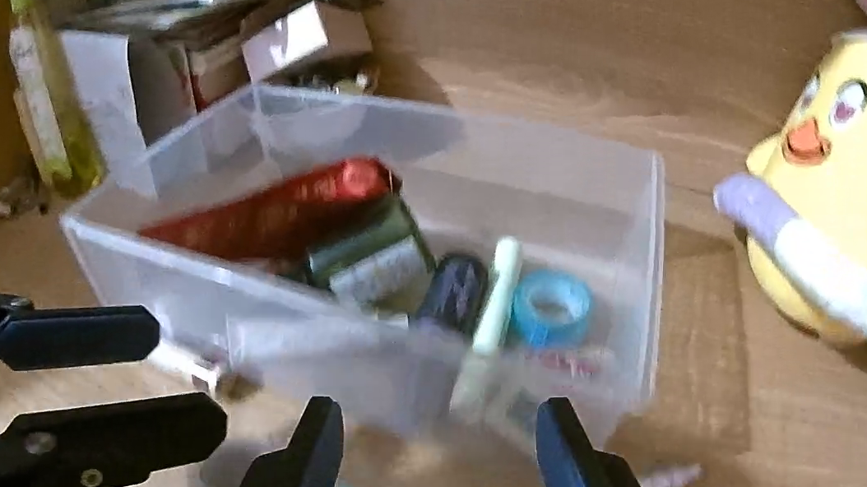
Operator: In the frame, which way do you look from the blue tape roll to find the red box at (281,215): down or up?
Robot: up
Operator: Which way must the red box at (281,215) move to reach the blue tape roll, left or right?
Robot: right
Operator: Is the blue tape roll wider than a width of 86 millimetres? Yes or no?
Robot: no
